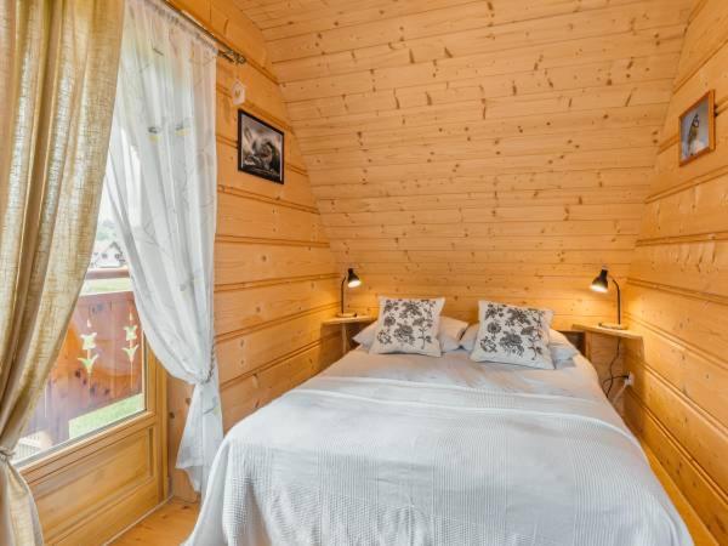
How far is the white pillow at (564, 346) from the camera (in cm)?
249.2
